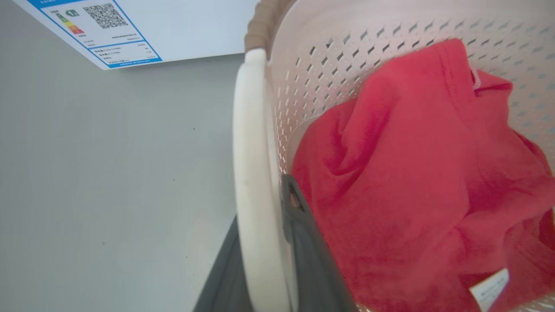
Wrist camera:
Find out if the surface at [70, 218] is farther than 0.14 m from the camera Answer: yes
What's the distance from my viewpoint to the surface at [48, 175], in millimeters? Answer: The camera is 242 mm from the surface at [48, 175].
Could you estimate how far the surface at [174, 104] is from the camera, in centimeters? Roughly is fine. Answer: Looks like 24 cm.
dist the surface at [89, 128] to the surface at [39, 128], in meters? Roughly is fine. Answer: Roughly 0.07 m.
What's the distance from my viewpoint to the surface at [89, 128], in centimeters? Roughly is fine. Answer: The depth is 25 cm.
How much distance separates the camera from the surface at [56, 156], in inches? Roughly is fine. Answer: I'd say 10 in.
